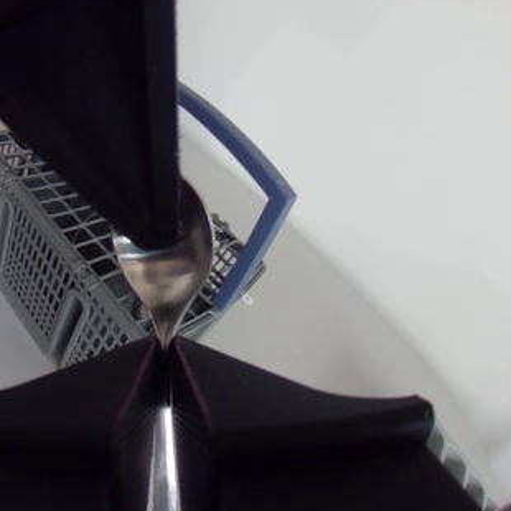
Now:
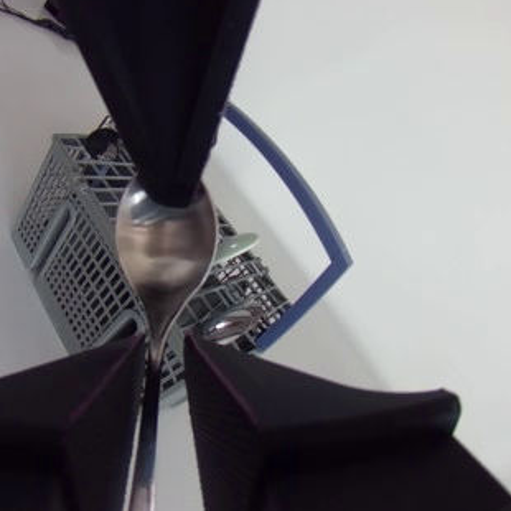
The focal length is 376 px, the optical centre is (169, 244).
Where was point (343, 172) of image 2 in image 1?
[309, 114]
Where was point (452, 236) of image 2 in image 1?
[435, 158]
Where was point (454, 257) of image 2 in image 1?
[441, 180]
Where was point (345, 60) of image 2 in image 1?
[288, 2]
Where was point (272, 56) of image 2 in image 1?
[216, 15]
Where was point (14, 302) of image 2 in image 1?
out of view
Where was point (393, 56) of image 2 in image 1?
out of view
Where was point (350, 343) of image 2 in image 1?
[351, 288]
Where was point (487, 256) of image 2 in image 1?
[475, 172]
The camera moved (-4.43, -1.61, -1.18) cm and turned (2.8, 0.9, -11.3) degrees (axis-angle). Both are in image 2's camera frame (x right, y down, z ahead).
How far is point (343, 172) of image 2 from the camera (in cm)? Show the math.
In image 1: (309, 114)
Lens distortion: too large to triangulate
Estimated depth ≈ 64.5 cm
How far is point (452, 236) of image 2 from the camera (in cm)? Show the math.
In image 1: (435, 158)
Lens distortion: too large to triangulate
Estimated depth ≈ 52.1 cm
